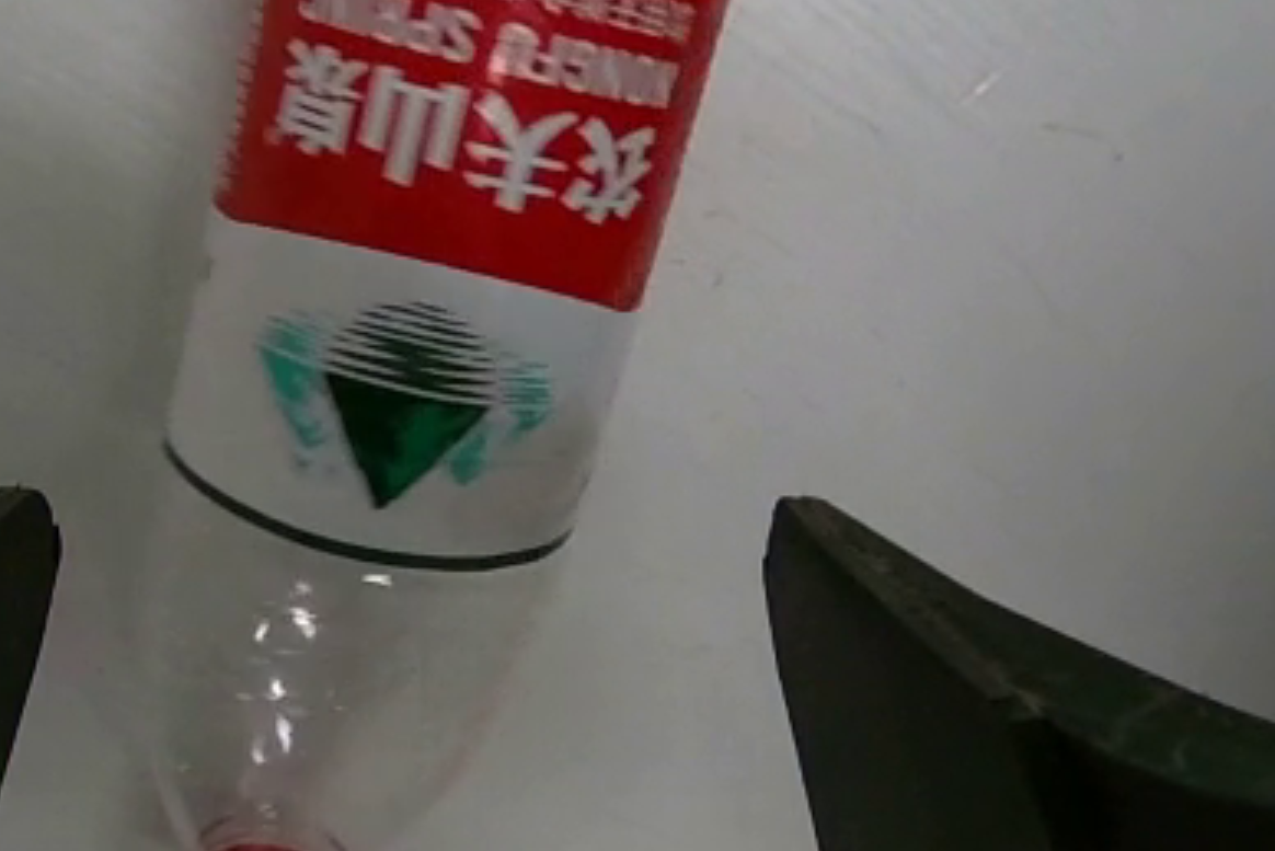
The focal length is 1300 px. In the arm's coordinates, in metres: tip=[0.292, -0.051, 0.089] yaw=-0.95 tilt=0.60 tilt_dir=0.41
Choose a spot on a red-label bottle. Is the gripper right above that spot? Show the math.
Red-label bottle: at (474, 169)
Going straight down, the gripper lands at: (386, 460)
Error right in the picture ≈ 0.011 m
Error up in the picture ≈ 0.038 m
Picture right, in the arm's axes = (cos(yaw), sin(yaw)) = (cos(-0.95), sin(-0.95)) = (0.582, -0.813)
Picture up, in the arm's axes = (-sin(yaw), cos(yaw)) = (0.813, 0.582)
Move = error right × picture right + error up × picture up = 0.011 × (0.582, -0.813) + 0.038 × (0.813, 0.582) = (0.037, 0.013) m
Goal = tip + move = (0.292, -0.051) + (0.037, 0.013) = (0.329, -0.038) m
Distance to move = √(0.037² + 0.013²) = 0.039 m
Lined up (within 0.02 m)? 0.039 ≥ 0.02, so no
